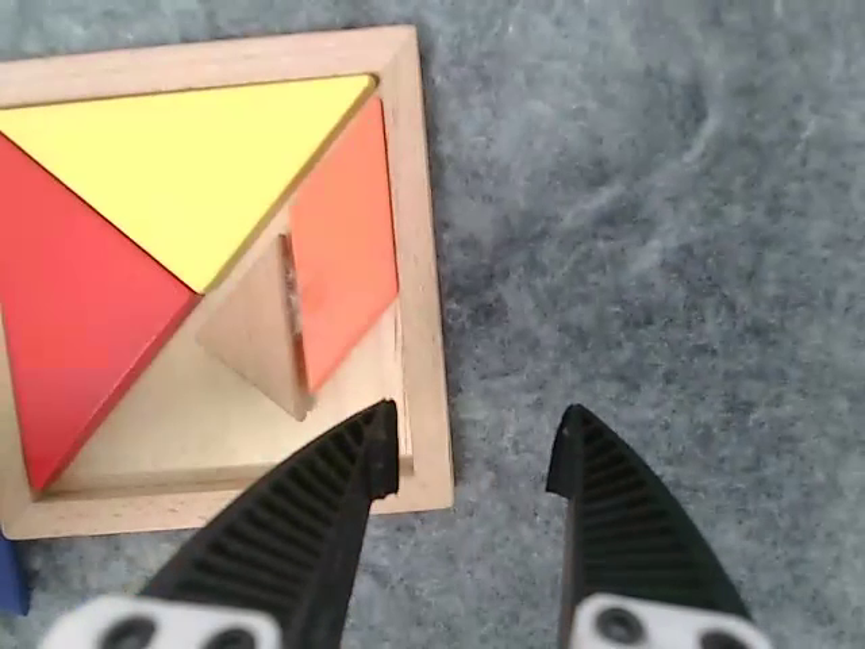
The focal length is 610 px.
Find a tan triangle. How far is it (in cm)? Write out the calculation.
Position in the image: (258, 346)
Edges: (197, 338), (301, 325)
Span in the image = √((301 - 197)² + (338 - 325)²) = 105 px
Actual span ≈ 2.8 cm
Distance from the camera = focal length × actual span / span in the image = 610 × 2.8 / 105 = 16.3 cm
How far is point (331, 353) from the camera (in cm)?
16.5
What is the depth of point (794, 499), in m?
0.171
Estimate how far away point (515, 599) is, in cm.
17.7
